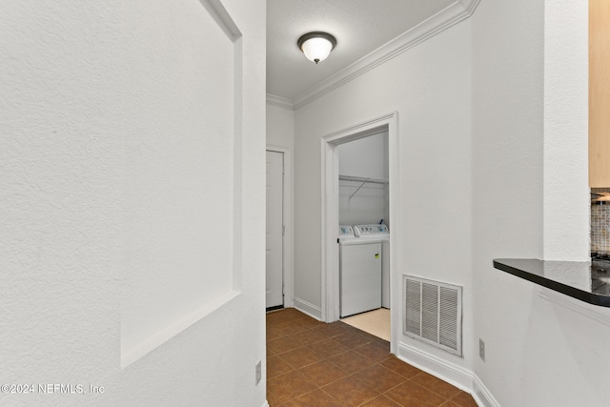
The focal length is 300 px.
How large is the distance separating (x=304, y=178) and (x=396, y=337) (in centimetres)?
210

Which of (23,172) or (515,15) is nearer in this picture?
(23,172)

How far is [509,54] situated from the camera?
1.65m

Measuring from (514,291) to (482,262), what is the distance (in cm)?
37

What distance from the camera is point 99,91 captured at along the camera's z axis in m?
0.67

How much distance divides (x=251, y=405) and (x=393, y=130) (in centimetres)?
231

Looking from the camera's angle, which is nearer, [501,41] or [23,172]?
[23,172]

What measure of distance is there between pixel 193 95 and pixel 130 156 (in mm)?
463

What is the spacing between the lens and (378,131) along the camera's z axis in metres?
2.95

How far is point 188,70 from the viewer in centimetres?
120

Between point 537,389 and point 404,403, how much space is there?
0.84 m

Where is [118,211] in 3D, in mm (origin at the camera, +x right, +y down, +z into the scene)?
(-462, 19, 734)

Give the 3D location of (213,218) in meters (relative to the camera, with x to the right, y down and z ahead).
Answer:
(-0.43, 0.07, 1.39)

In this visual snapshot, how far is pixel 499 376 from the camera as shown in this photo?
67.2 inches

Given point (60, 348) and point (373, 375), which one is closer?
point (60, 348)

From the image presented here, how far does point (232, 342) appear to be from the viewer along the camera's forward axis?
1.42 metres

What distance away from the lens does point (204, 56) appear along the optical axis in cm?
131

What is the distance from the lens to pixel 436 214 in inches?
91.8

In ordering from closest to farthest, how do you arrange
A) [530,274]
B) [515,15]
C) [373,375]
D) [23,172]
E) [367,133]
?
[23,172] → [530,274] → [515,15] → [373,375] → [367,133]

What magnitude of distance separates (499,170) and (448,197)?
0.52 m

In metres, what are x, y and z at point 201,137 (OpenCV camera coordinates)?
(-0.45, -0.29, 1.30)

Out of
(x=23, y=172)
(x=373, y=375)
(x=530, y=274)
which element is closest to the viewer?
(x=23, y=172)

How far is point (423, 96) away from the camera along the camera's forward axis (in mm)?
2422
